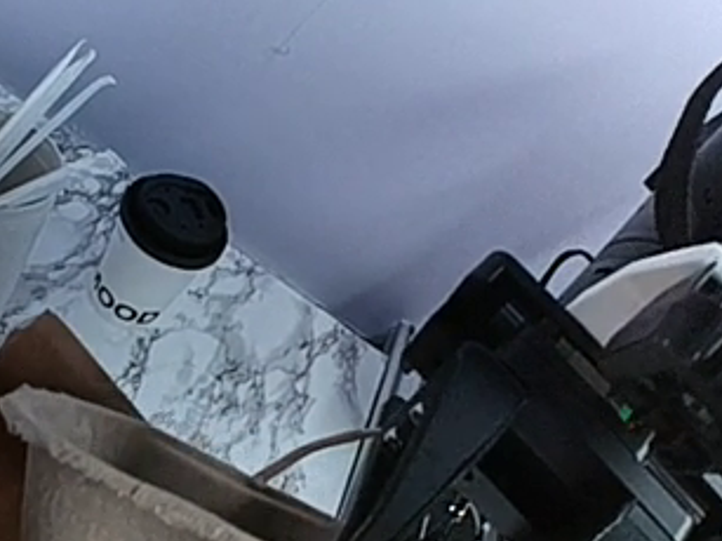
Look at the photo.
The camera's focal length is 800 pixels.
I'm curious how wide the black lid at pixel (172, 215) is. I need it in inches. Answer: 3.2
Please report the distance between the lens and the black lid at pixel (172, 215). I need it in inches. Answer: 23.2
